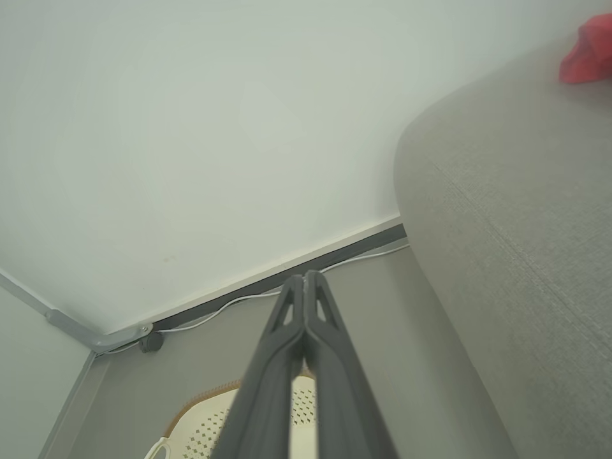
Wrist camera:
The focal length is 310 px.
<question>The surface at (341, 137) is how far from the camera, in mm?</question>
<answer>655 millimetres</answer>
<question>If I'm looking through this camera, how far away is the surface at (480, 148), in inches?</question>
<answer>13.0 inches</answer>
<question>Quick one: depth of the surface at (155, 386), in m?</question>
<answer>0.777 metres</answer>
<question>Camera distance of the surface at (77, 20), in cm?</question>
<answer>50.3 centimetres</answer>
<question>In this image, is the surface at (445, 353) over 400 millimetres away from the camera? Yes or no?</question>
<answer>yes</answer>
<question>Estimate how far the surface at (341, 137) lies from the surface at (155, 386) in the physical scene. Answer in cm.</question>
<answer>76.0 centimetres</answer>
